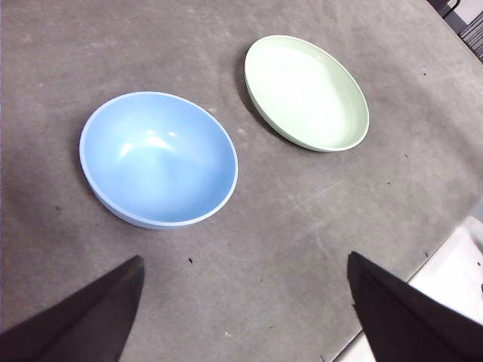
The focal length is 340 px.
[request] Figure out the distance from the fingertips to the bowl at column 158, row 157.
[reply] approx. 25 cm
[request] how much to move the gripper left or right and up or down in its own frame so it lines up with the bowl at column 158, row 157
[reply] left: 9 cm, down: 3 cm
